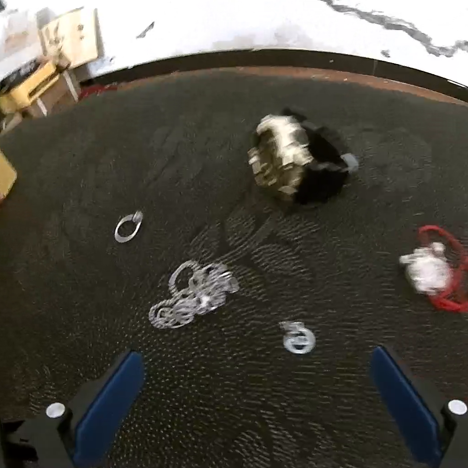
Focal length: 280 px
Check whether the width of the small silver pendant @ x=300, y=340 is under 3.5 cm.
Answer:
Yes
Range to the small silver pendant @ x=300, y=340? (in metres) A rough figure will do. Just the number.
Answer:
0.14
